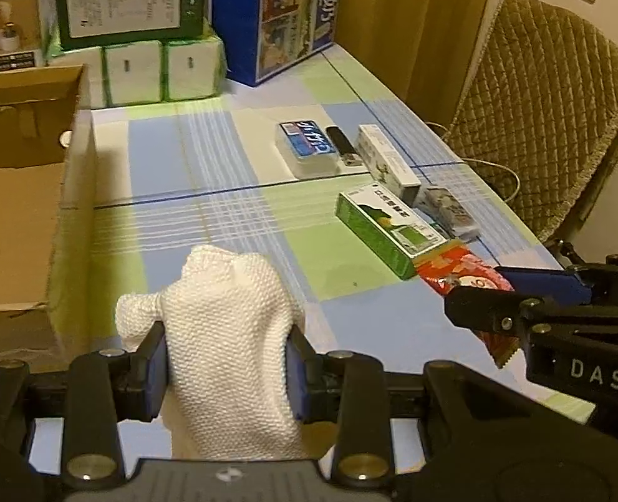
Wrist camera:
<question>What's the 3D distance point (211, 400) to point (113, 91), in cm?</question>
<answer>59.1</answer>
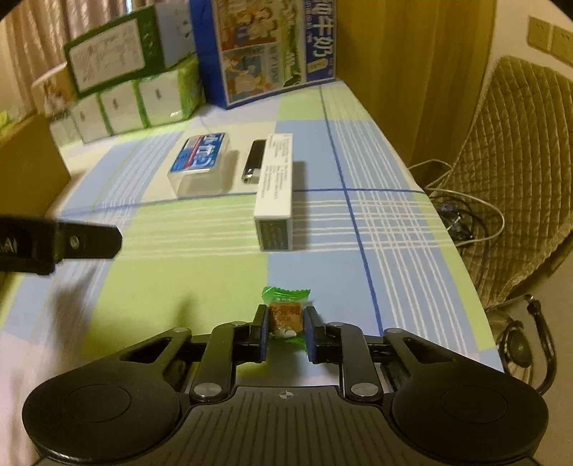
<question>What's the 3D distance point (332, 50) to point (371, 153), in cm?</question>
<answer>34.3</answer>
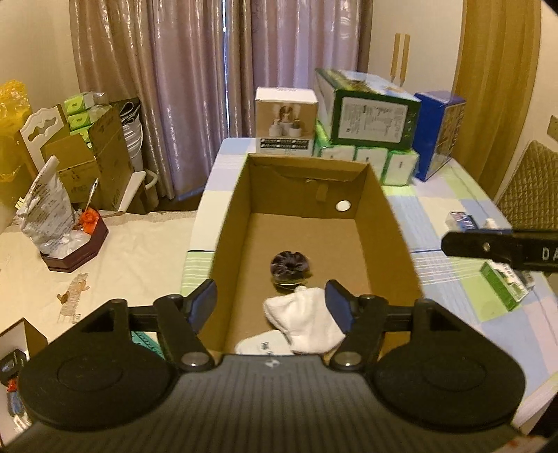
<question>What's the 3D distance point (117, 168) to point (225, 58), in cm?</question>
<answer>83.8</answer>
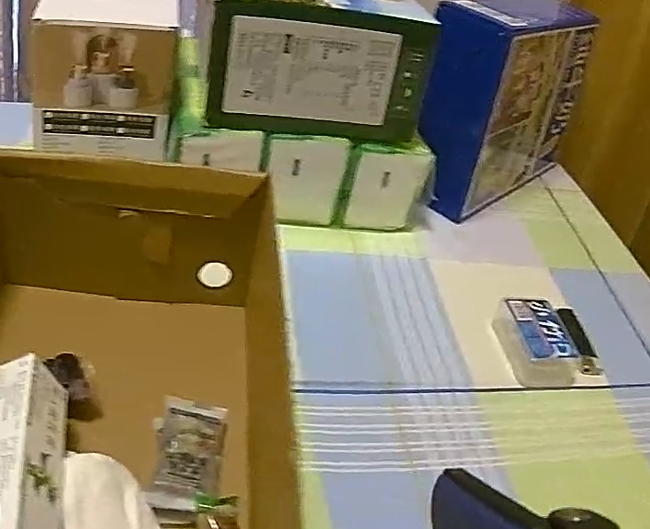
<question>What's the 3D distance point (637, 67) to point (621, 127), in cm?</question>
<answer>10.2</answer>
